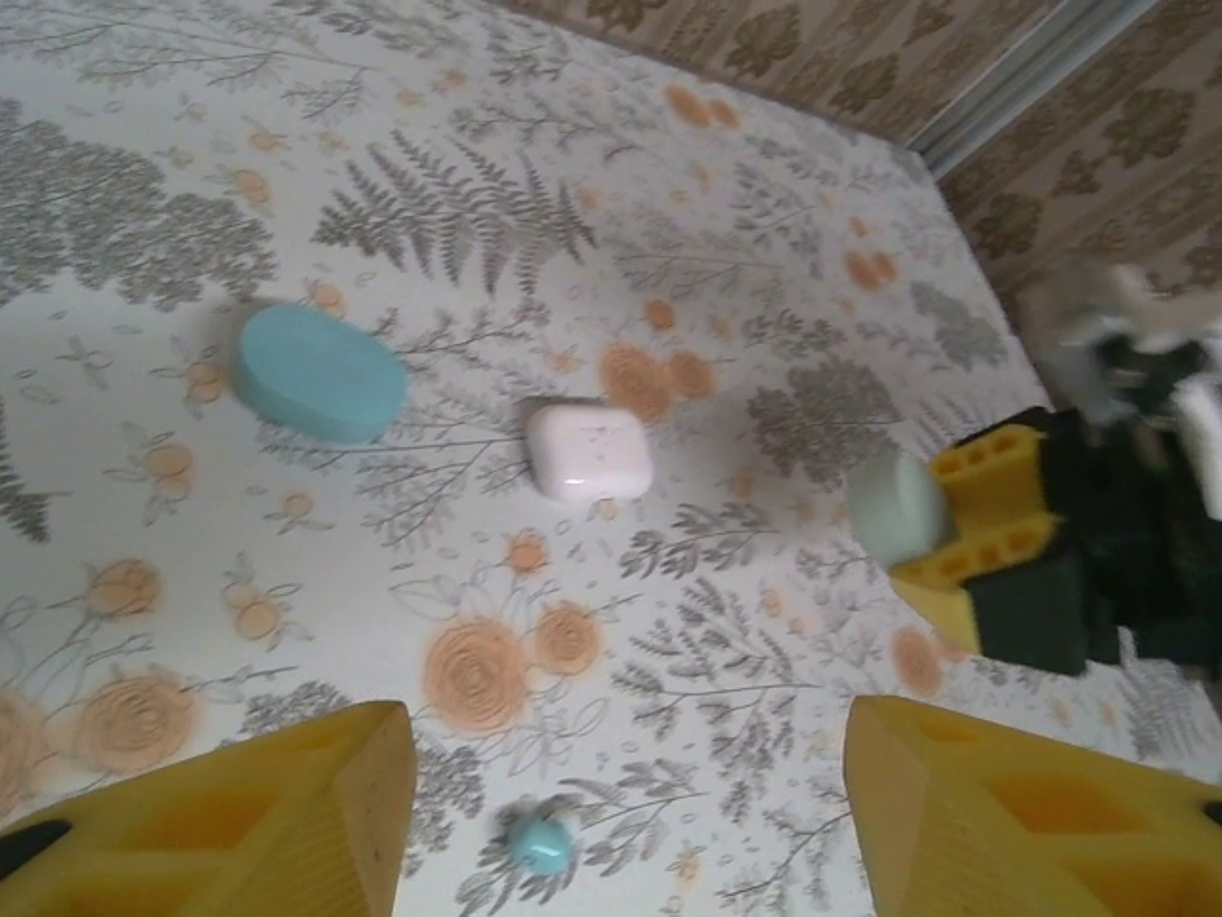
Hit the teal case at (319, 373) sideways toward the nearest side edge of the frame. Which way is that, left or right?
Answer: Left
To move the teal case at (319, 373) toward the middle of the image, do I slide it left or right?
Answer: Right
